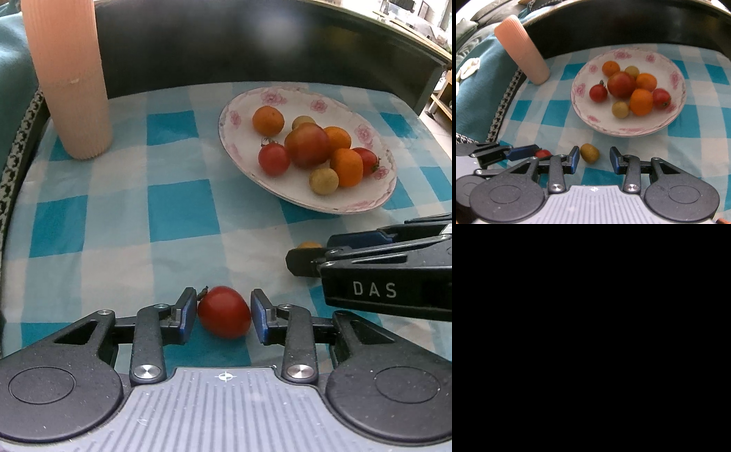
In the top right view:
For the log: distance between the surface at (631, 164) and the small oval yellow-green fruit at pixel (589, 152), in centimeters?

6.3 centimeters

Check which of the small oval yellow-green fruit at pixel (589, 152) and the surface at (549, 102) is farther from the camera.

the surface at (549, 102)

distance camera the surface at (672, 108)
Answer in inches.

5.9 inches

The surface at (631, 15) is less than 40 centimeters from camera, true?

yes

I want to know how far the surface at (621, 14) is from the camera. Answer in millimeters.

197 millimeters

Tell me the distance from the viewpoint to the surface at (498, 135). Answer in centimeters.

25.7 centimeters

